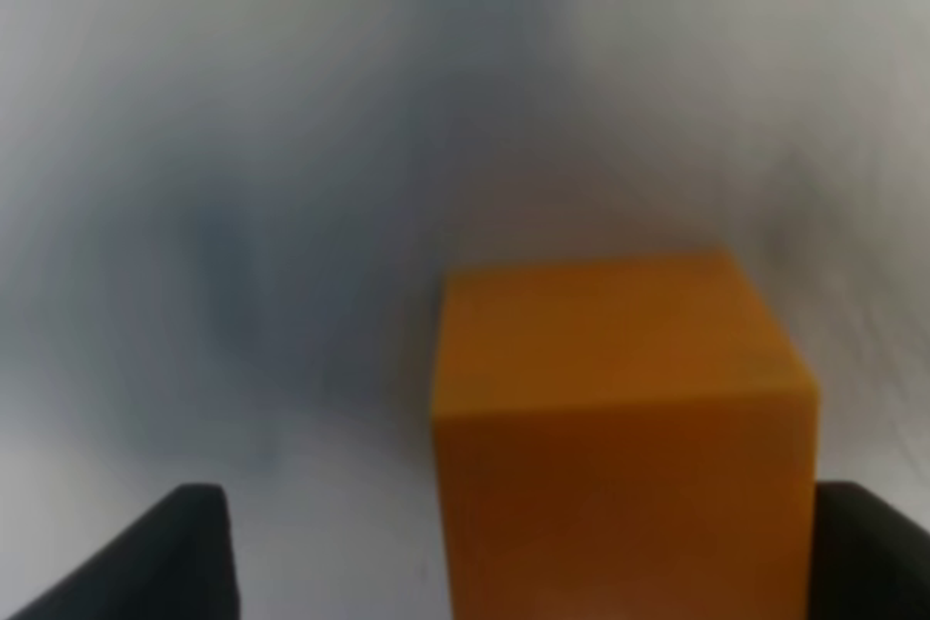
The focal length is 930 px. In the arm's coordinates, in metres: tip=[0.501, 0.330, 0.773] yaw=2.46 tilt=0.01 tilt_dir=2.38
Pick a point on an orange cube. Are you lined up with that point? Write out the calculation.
Orange cube: at (625, 403)
Spot straight below the gripper: (527, 514)
Offset right in the image ≈ 0.010 m
Offset up in the image ≈ 0.026 m
Image right, in the arm's axes = (cos(yaw), sin(yaw)) = (cos(2.46), sin(2.46)) = (-0.777, 0.630)
Image up, in the arm's axes = (-sin(yaw), cos(yaw)) = (-0.630, -0.777)
Move = offset right × image right + offset up × image up = 0.010 × (-0.777, 0.630) + 0.026 × (-0.630, -0.777) = (-0.024, -0.014) m
Goal = tip + move = (0.501, 0.330) + (-0.024, -0.014) = (0.477, 0.316) m
Length of the move = √((-0.024)² + (-0.014)²) = 0.028 m
Lined up (within 0.02 m)? 0.028 ≥ 0.02, so no
